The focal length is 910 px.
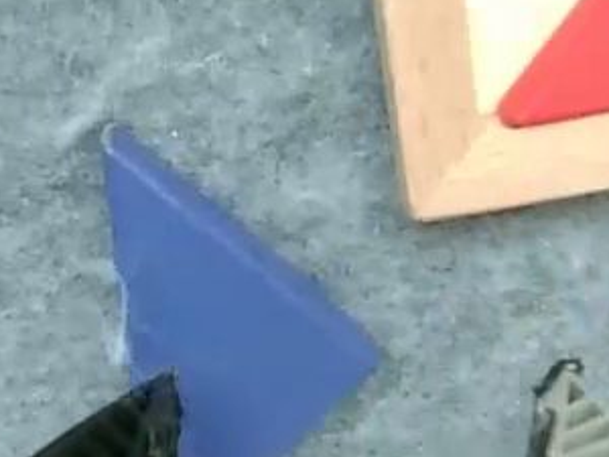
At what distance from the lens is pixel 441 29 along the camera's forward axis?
0.360 ft

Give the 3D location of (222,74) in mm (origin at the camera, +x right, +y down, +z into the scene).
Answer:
(-11, -20, 118)

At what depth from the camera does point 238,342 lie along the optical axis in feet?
0.413

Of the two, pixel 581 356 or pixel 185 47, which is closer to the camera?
pixel 185 47

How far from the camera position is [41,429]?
0.136m

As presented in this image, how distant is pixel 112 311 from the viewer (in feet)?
0.426

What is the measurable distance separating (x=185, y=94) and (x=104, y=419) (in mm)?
43

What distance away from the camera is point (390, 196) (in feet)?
0.415

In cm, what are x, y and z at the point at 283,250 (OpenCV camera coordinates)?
(-0.3, 0.3, 12.8)

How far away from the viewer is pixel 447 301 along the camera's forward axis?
133 mm

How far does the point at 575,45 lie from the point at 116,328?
7.1 centimetres

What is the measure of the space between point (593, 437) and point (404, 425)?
3.5 centimetres

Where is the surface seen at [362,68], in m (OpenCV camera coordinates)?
(0.007, -0.020, 0.120)

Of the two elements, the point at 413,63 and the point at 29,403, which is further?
the point at 29,403

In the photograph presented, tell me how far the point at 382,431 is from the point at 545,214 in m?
0.040

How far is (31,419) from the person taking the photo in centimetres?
13.5

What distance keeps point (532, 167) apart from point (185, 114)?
4.4cm

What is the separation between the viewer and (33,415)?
0.135 meters

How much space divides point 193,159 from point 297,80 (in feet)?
0.056

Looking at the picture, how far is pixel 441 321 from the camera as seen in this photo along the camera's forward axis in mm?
134
